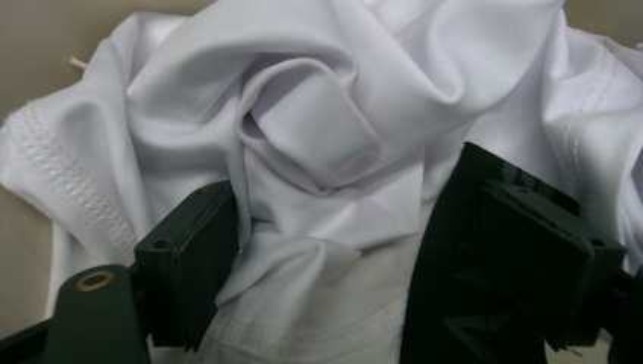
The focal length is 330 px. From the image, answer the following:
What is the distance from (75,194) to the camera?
0.084m

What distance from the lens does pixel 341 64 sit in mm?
83

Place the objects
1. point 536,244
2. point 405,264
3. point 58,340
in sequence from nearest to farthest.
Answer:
point 58,340 → point 536,244 → point 405,264

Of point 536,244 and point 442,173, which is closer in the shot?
point 536,244

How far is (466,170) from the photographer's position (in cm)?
9.6

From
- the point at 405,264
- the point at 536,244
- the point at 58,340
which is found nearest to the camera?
the point at 58,340

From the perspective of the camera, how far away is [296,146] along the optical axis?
0.087 metres

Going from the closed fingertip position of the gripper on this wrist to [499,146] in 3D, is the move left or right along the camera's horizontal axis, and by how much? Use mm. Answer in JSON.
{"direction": "right", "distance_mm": 44}

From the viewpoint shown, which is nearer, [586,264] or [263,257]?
[586,264]

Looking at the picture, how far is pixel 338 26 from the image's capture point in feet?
0.270

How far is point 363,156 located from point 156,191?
2.39 inches

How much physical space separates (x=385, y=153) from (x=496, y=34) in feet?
0.121

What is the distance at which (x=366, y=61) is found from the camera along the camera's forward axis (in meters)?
0.082

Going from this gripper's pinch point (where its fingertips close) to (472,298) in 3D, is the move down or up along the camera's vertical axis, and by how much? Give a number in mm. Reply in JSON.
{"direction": "down", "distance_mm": 25}

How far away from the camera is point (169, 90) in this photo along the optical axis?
0.276 feet

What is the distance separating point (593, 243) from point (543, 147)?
0.039 metres

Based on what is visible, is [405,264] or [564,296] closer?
[564,296]

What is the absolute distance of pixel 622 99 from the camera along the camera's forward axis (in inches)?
3.21

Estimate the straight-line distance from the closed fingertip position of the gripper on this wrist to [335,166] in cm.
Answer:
2.8

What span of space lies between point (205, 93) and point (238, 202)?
0.031 m

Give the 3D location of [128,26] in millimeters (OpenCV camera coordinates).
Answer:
(-55, -44, 93)

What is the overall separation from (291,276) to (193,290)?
0.084 ft

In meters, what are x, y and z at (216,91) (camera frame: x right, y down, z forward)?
(-0.028, -0.024, 0.087)

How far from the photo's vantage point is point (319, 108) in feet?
0.275

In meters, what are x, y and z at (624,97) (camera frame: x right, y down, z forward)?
(0.075, -0.021, 0.082)

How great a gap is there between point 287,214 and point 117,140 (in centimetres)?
4.8

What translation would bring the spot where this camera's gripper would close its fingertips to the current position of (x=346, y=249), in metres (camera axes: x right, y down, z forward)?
(-0.003, 0.011, -0.024)
